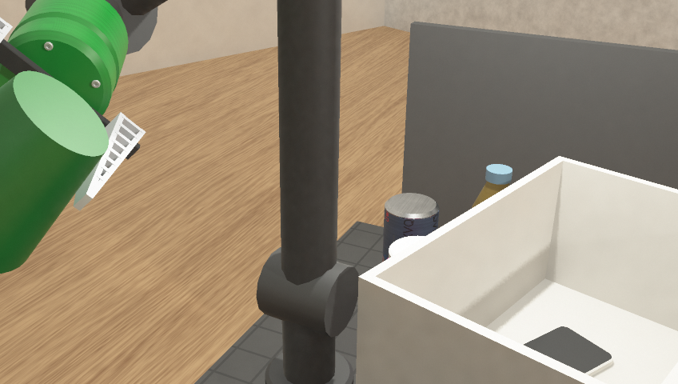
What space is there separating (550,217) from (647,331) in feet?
0.565

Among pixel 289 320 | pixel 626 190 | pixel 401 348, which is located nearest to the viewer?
pixel 401 348

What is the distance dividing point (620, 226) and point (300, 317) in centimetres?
42.2

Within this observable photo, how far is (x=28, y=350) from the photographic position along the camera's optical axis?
1.918 meters

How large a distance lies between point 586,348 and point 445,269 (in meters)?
0.205

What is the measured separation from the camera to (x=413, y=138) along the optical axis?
126.2cm

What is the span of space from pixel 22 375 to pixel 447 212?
3.910 ft

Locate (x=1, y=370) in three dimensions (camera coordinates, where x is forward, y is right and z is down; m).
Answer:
(1.841, -0.846, 0.449)

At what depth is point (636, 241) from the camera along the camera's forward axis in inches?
33.70

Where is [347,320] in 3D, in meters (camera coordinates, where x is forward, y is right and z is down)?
(0.699, 0.008, 0.122)

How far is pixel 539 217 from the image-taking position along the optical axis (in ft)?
2.899

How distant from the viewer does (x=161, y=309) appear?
209.3cm

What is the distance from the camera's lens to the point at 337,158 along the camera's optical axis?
24.95 inches

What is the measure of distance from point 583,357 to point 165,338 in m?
1.398

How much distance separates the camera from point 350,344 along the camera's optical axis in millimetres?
832

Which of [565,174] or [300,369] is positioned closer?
[300,369]

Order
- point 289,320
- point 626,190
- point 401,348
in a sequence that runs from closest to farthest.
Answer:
point 401,348 → point 289,320 → point 626,190

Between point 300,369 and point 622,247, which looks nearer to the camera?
point 300,369

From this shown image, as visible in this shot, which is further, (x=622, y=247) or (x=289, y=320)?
(x=622, y=247)

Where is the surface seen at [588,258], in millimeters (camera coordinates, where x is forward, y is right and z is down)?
(906, 309, 82)

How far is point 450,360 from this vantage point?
59.9 centimetres

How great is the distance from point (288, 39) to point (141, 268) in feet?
6.053

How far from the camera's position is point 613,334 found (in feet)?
2.786
